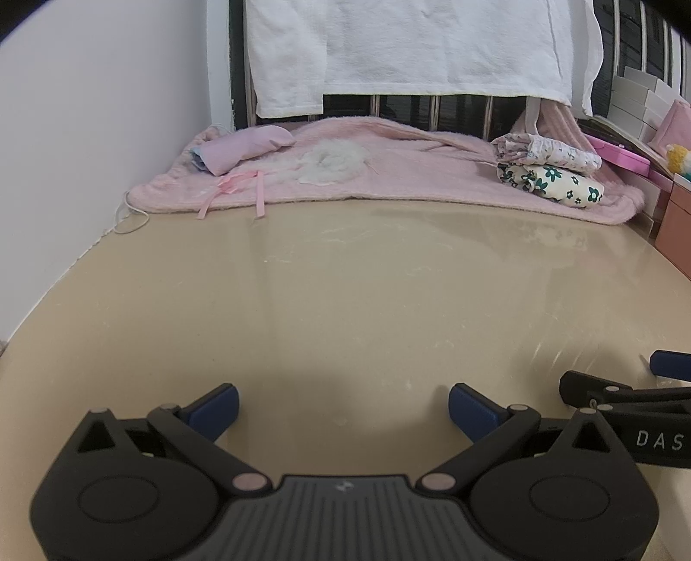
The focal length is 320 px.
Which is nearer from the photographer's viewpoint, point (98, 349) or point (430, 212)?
point (98, 349)

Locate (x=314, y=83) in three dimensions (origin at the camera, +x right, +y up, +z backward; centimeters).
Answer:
(-5.4, 41.1, -46.3)

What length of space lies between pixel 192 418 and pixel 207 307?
0.421 feet

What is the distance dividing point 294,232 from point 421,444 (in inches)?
8.96

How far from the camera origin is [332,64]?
1.500 feet

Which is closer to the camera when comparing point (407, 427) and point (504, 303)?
point (407, 427)

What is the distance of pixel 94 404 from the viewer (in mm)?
140

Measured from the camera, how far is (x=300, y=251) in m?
0.27

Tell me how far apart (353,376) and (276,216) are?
0.735 feet

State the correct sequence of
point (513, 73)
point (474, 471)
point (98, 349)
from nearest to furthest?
point (474, 471) → point (98, 349) → point (513, 73)

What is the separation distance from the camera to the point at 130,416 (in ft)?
0.45

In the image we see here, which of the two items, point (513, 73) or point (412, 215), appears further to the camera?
point (513, 73)

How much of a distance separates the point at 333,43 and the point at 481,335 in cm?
56.5

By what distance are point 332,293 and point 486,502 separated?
7.22 inches

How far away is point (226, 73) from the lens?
1.812 ft

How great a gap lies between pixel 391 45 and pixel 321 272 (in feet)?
1.66

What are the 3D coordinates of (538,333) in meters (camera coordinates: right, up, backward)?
(0.133, -0.014, -0.191)

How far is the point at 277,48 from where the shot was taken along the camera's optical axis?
0.41 m

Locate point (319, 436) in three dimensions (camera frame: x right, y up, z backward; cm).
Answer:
(-1.1, -5.5, -13.8)

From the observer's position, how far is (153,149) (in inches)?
16.22

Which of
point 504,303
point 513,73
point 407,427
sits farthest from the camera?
point 513,73

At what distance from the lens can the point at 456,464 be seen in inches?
2.61

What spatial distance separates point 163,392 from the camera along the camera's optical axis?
0.499 ft
